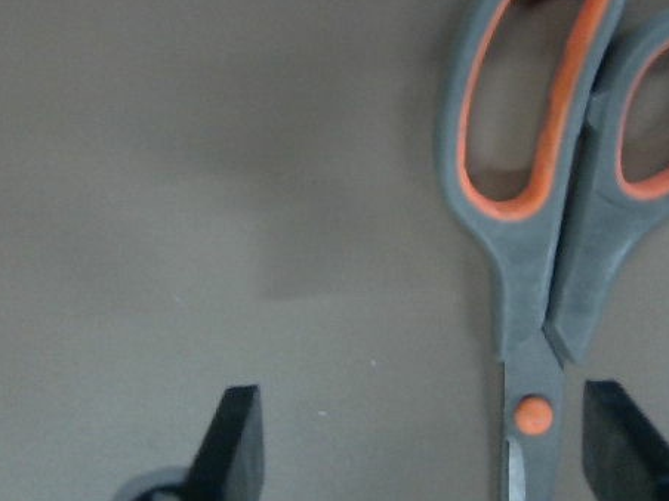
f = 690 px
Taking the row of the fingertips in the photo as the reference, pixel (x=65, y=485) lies below it.
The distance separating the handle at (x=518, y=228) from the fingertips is 4.9 cm.
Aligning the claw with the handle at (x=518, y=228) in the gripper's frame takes 2.4 cm right and 4.2 cm up.
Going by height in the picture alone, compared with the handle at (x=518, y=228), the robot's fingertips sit lower.
